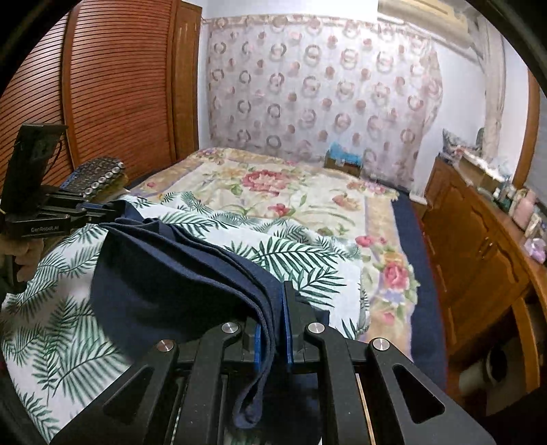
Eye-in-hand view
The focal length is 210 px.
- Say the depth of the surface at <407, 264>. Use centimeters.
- 69.5 centimeters.
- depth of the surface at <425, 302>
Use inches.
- The camera is 22.0 inches from the surface at <425, 302>.
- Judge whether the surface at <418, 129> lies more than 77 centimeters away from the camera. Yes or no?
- yes
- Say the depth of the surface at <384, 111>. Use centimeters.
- Close to 144.5 centimeters.
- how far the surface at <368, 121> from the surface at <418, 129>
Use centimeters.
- Looks like 48.4 centimeters.
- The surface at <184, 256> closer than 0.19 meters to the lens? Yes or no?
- yes
